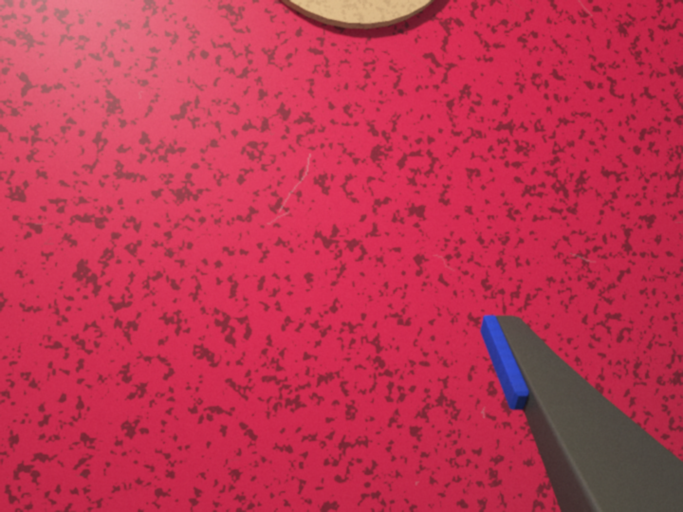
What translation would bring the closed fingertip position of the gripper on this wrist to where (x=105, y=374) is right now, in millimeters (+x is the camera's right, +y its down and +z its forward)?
(-69, 31, 82)

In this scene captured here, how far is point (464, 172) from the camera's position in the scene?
189mm

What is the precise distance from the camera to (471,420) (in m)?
0.18

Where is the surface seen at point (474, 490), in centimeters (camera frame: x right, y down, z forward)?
(5.5, 9.7, 18.1)

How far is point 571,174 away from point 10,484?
25.4cm

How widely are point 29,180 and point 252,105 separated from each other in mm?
88

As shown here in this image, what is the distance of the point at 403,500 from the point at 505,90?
17.9cm

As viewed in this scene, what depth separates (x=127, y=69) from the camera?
6.79 inches

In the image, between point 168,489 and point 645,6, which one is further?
point 645,6

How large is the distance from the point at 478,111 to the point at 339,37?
0.07 m

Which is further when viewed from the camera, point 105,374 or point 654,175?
point 654,175

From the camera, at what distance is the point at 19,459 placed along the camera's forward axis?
15.9 centimetres

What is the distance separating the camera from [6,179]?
0.16 metres

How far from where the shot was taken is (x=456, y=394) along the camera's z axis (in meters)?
0.18

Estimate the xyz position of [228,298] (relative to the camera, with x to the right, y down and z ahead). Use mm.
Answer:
(-44, 17, 172)

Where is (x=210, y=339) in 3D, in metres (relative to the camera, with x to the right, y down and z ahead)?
(-0.051, 0.033, 0.170)

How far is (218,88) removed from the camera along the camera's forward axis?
17.7 cm

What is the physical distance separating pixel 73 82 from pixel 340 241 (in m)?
0.12

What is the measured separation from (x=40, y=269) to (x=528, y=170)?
20.1 cm

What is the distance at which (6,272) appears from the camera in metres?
0.16

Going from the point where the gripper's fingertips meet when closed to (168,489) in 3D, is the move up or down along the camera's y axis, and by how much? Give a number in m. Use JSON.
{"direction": "down", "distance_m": 0.075}

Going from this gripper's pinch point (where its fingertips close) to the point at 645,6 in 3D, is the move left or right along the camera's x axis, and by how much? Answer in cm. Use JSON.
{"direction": "right", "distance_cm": 16.3}

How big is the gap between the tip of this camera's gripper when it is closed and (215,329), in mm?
95

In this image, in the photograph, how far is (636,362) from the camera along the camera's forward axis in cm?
19.5
